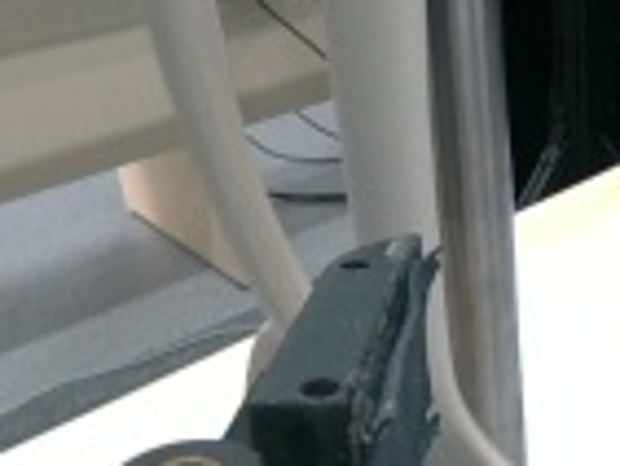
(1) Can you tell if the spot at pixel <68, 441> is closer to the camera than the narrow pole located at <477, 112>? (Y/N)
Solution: N
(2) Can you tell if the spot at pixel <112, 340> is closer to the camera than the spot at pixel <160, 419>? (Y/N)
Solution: N
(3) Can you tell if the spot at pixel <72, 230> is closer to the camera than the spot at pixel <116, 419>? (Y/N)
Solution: N
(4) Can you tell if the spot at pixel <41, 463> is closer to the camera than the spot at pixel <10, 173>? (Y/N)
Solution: Y
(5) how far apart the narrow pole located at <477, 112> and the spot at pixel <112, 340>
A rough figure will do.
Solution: Straight-line distance, the narrow pole located at <477, 112> to the spot at pixel <112, 340>: 1747 mm.
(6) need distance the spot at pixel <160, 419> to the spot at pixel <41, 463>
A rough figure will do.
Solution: Measured in 3D, the distance from the spot at pixel <160, 419> to the spot at pixel <41, 463> is 56 mm.
